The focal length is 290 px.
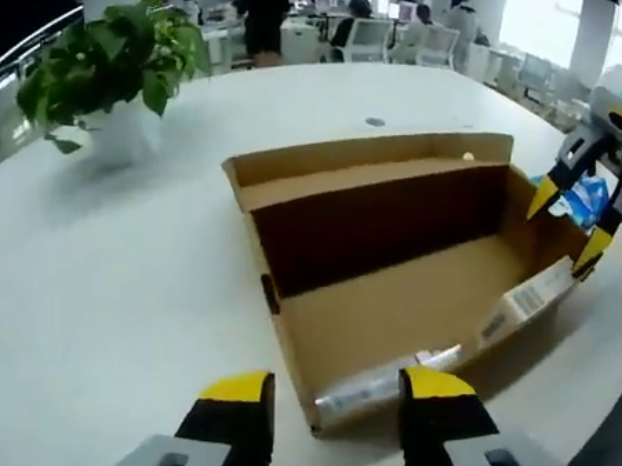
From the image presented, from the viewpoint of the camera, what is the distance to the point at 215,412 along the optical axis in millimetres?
73

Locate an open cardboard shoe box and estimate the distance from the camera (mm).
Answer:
[399, 276], 271 mm

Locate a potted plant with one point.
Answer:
(113, 66)

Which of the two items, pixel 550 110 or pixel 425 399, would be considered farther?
pixel 550 110

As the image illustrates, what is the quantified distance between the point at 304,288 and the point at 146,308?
6.29 inches

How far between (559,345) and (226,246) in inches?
14.64

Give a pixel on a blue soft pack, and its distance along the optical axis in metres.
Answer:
[585,196], 0.315 metres

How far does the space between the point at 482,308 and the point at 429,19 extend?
11.637ft

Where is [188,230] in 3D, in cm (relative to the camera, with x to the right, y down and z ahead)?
(-14.6, -0.3, 32.5)

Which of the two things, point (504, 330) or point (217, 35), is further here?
point (217, 35)

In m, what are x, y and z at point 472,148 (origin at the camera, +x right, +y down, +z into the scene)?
(0.212, -0.116, 0.334)

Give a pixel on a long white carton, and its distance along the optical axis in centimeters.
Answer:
(523, 302), 17.2 centimeters

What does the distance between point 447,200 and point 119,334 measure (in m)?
0.356

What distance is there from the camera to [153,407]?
0.181 metres

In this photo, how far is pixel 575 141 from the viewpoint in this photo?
0.176m

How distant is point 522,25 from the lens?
3080 millimetres

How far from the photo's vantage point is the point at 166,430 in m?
0.168

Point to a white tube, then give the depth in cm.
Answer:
(371, 385), 17.2 cm

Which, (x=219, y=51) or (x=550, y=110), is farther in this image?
(x=219, y=51)

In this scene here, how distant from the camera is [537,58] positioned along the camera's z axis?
283.9 cm

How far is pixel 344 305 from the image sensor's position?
250 millimetres

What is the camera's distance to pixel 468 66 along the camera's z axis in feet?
10.236
